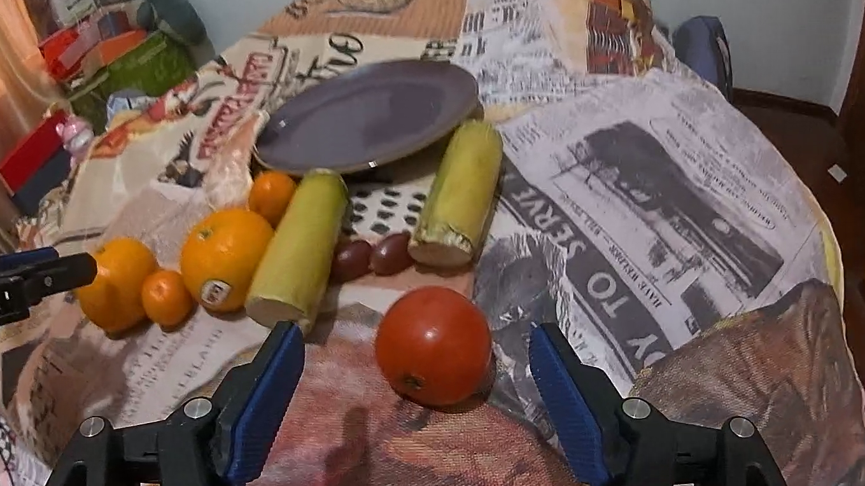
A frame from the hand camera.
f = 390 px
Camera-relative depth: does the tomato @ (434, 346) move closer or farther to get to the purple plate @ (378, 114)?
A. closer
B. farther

B

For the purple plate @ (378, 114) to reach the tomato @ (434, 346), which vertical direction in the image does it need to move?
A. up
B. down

B

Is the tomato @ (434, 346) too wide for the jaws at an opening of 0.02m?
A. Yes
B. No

A

